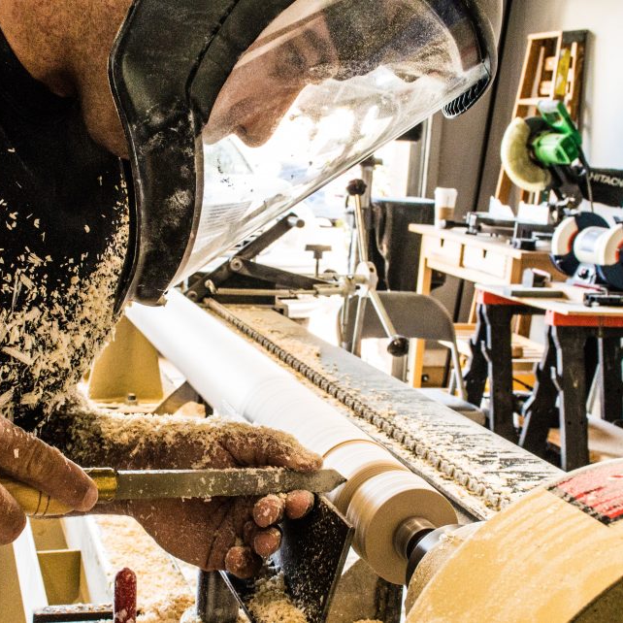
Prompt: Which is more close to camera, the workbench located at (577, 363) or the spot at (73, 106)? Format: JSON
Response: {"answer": "spot at (73, 106)"}

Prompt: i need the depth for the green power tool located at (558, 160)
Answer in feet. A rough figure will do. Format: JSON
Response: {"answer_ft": 12}

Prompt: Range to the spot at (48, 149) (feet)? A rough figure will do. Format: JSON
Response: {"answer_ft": 4}

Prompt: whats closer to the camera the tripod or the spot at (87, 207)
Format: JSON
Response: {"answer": "spot at (87, 207)"}

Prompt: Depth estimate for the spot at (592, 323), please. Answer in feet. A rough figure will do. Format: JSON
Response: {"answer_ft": 10}

